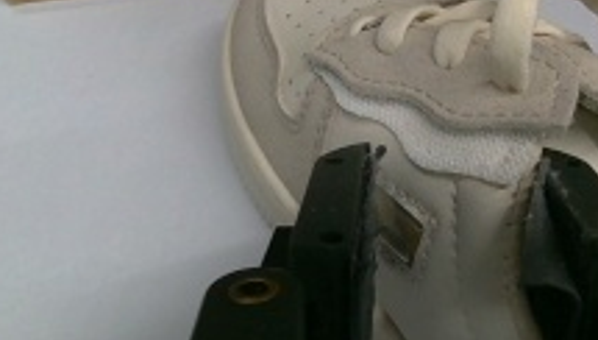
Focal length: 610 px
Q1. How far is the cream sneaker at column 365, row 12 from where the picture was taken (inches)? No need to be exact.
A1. Around 6 inches.

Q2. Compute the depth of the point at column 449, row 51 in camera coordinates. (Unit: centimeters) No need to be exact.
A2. The point at column 449, row 51 sits about 11 centimeters away.

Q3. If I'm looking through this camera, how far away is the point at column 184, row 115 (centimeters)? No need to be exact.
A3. Roughly 17 centimeters from the viewpoint.

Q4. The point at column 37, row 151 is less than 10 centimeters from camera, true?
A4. No

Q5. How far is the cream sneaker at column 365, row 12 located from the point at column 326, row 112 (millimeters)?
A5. Best guess: 38 millimeters.

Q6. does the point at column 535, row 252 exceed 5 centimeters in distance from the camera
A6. Yes

